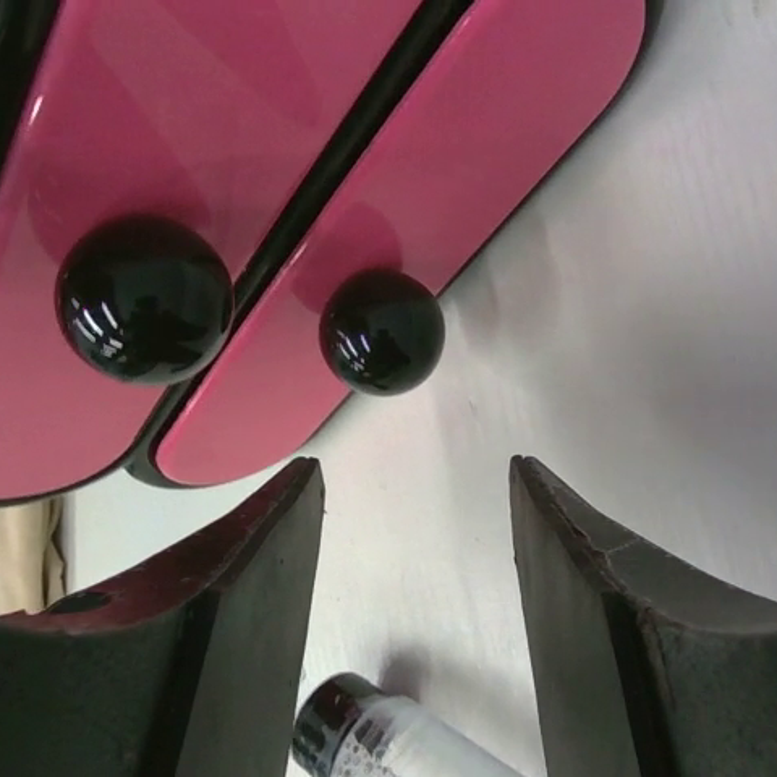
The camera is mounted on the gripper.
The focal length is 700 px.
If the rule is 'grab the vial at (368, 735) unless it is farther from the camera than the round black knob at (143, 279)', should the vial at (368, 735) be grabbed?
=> No.
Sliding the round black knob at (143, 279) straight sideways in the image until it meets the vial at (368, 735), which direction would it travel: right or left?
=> Right.
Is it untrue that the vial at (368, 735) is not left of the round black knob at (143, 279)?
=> No.
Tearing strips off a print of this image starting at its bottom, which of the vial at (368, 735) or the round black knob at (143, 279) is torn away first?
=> The vial.
